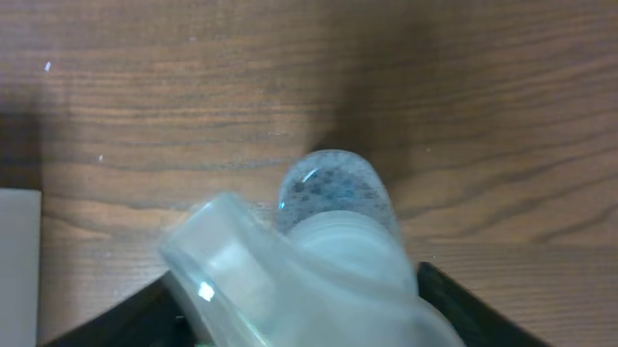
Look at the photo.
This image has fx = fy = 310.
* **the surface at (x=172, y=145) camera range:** 21.1 cm.
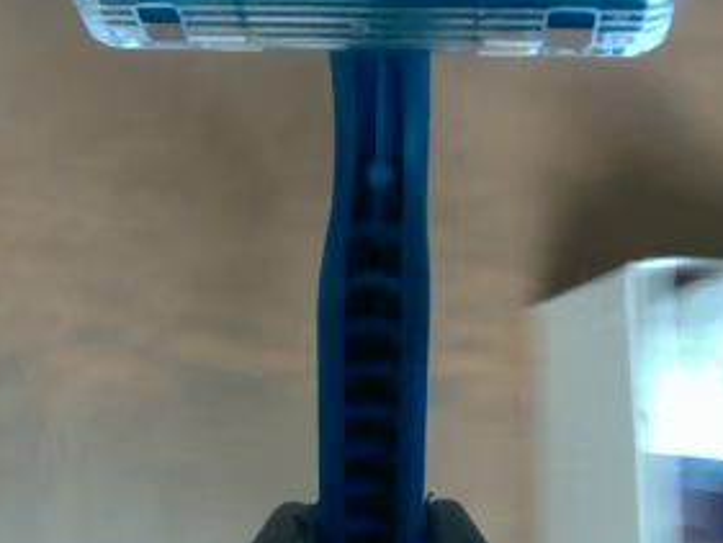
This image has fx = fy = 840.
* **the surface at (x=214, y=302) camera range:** 33.9 cm.
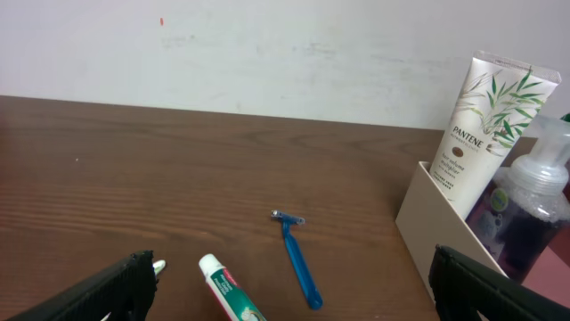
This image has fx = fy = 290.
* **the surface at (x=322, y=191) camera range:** 41.4 cm.
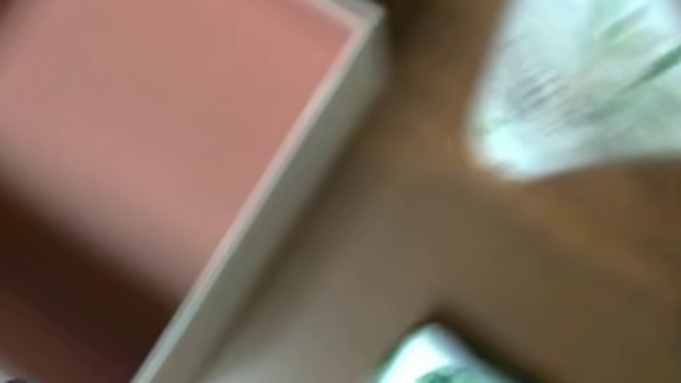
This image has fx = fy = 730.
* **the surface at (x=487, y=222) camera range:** 34.6 cm.
